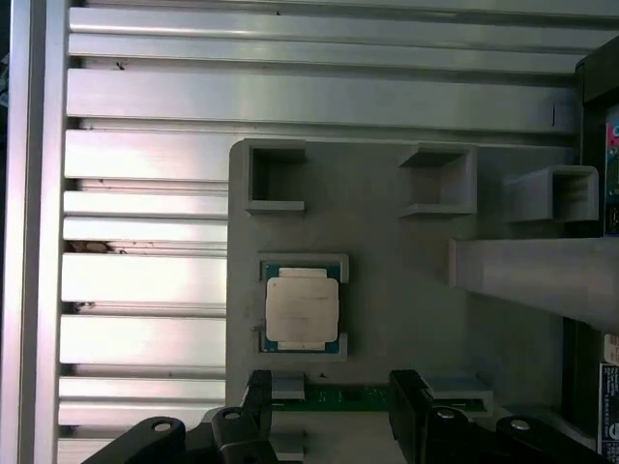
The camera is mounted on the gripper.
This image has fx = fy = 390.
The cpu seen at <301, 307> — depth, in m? Approximately 0.228 m
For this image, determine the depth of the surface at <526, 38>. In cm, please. Approximately 25.4 cm
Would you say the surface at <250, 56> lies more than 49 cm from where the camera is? No
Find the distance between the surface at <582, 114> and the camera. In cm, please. Approximately 23.7 cm
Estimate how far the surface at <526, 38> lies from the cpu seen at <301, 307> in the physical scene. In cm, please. Approximately 23.3 cm
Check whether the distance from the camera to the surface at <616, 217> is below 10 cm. No
